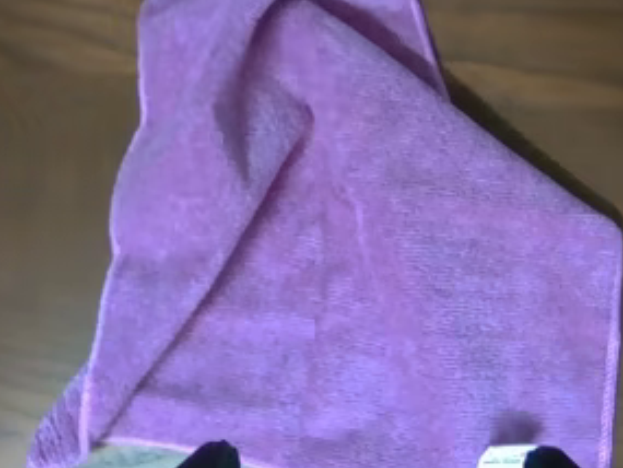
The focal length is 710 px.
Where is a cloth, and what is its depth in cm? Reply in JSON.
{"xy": [357, 313], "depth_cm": 32.6}
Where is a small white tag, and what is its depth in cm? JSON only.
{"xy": [503, 460], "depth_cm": 31.0}
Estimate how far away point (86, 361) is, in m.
0.339
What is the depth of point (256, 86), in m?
0.318
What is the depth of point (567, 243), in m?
0.308
